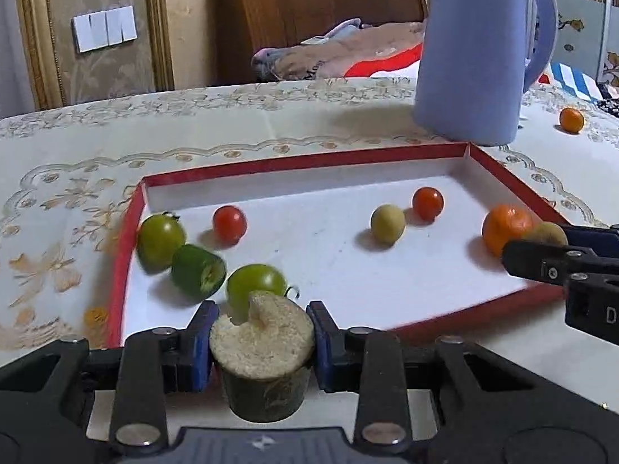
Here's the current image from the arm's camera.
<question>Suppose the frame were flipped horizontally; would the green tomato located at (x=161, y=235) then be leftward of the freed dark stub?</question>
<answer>No.</answer>
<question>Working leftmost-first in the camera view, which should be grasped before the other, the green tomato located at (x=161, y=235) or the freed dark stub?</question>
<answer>The green tomato.</answer>
